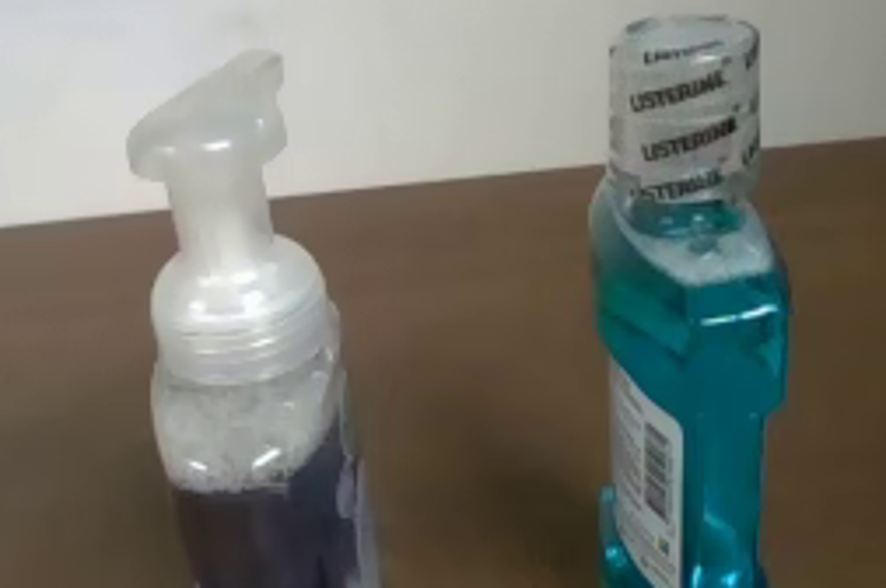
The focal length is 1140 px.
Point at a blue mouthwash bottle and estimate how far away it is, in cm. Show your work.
Location: (695, 295)
Edges: (609, 370), (787, 363)
Size in the image = √((787 - 609)² + (370 - 363)²) = 178 px
True size ≈ 4.0 cm
Depth = focal length · true size / size in the image = 1140 · 4.0 / 178 = 25.6 cm
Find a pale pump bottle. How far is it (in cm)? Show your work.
Location: (250, 383)
Edges: (157, 423), (343, 390)
Size in the image = √((343 - 157)² + (423 - 390)²) = 189 px
True size ≈ 4.4 cm
Depth = focal length · true size / size in the image = 1140 · 4.4 / 189 = 26.5 cm
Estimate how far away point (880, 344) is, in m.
0.439
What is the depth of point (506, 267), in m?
0.531
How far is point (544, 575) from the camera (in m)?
0.352
